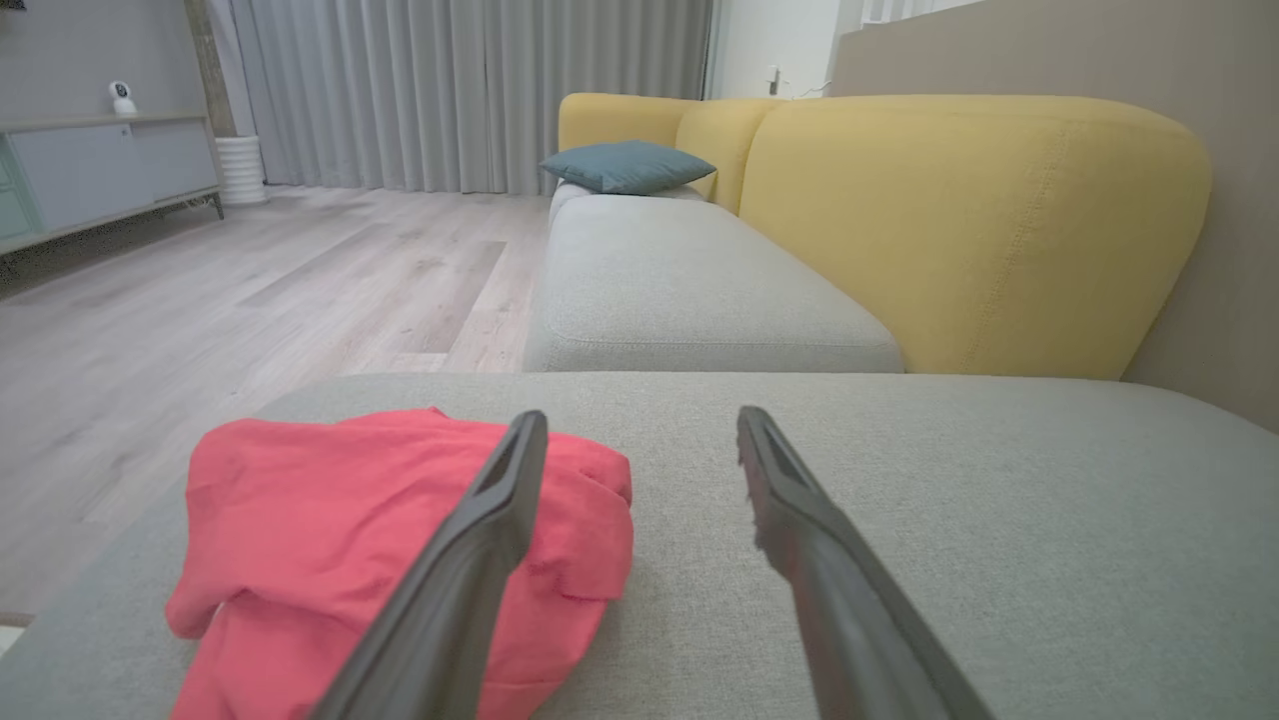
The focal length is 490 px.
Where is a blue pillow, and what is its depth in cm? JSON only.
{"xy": [620, 168], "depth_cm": 162.1}
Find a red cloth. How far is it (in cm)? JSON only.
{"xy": [322, 501], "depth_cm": 20.8}
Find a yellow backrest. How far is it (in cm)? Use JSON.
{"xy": [996, 213], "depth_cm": 61.7}
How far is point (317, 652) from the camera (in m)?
0.16
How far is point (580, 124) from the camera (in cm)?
264.5
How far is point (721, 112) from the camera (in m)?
1.88
